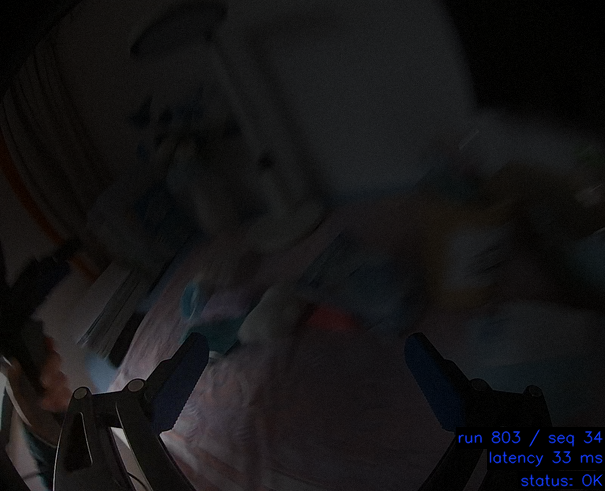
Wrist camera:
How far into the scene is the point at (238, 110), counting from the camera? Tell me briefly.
Somewhere near 341mm.
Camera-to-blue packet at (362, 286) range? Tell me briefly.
About 228mm.
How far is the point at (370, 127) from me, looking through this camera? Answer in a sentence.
That's 373mm.
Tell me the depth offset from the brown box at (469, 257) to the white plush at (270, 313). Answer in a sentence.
The white plush at (270, 313) sits 94mm further back.
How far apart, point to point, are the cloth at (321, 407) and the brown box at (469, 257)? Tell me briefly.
Looks like 194mm.
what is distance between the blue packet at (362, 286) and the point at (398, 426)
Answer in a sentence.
I'd say 142mm.
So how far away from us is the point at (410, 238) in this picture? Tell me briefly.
Estimated at 311mm.
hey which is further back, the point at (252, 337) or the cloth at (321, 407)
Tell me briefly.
The point at (252, 337), by depth.
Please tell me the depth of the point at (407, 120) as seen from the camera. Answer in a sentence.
It's roughly 340mm from the lens.
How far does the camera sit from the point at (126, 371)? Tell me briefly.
About 334mm.
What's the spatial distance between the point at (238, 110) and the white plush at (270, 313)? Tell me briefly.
Looks like 355mm.
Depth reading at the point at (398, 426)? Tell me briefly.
Depth: 159mm.
